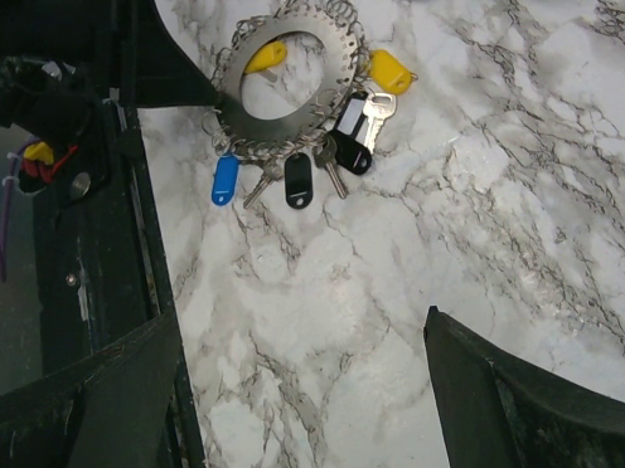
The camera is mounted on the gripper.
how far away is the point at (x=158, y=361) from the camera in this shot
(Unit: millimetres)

129 millimetres.

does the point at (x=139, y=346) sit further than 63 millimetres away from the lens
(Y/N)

Y

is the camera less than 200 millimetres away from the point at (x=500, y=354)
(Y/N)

Y

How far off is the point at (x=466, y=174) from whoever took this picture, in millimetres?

326 millimetres.

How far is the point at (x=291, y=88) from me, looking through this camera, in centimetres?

42.8 centimetres, roughly.

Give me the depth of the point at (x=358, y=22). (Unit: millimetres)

Looks like 419 millimetres.

